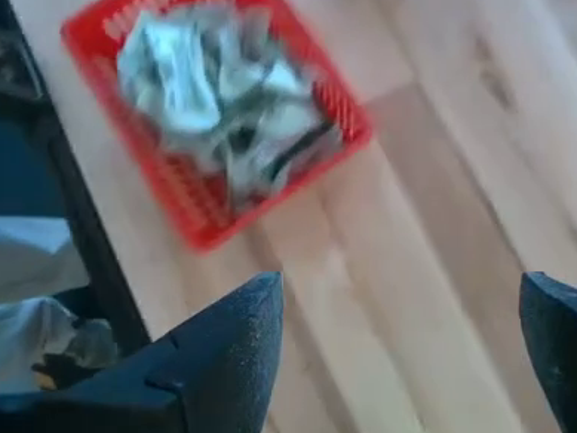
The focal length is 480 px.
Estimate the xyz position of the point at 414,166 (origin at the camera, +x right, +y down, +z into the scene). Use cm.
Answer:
(7.8, -3.0, 28.7)

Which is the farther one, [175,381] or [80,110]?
[80,110]

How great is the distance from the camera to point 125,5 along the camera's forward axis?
0.28 metres

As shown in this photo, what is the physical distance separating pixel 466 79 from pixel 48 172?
0.909 feet

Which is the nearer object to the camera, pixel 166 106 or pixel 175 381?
pixel 175 381

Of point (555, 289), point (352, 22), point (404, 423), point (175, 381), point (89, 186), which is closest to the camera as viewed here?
point (175, 381)

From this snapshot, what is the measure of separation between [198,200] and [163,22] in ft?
0.33

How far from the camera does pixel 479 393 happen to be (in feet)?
0.88

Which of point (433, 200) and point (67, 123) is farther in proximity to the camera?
point (67, 123)

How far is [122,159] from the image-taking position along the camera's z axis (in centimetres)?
33.2

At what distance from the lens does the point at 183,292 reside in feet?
1.03

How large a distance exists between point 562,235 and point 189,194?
0.22 metres

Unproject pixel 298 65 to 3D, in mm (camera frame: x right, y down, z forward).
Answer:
(6, -82, 264)

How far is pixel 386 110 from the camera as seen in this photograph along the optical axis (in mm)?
294

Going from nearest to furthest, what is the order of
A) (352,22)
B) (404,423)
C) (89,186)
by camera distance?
(404,423) < (352,22) < (89,186)

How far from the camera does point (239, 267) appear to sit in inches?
12.14

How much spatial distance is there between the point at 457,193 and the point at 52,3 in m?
0.30

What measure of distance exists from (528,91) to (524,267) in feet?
0.35

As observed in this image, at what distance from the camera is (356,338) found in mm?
288

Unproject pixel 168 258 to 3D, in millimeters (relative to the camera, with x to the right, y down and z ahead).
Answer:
(-74, 27, 320)

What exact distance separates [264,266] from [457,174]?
0.13m

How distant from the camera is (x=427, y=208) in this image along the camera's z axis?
0.930 ft

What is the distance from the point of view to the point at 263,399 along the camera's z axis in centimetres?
9.4
